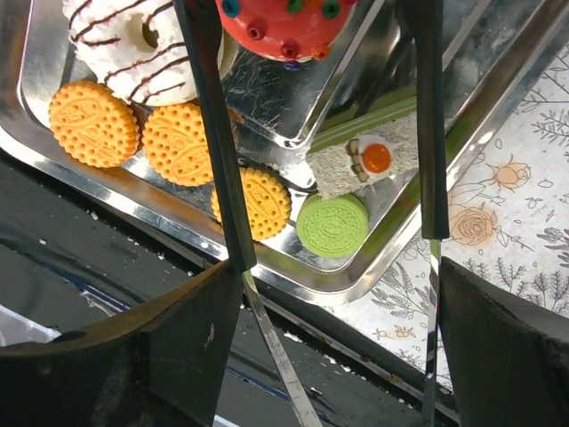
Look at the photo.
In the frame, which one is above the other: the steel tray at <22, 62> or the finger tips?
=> the steel tray at <22, 62>
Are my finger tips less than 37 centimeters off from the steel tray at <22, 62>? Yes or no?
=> yes
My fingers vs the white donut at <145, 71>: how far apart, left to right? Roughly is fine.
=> left by 9 centimeters
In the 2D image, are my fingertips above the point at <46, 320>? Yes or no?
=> yes
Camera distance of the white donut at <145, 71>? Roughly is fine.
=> 18 centimeters
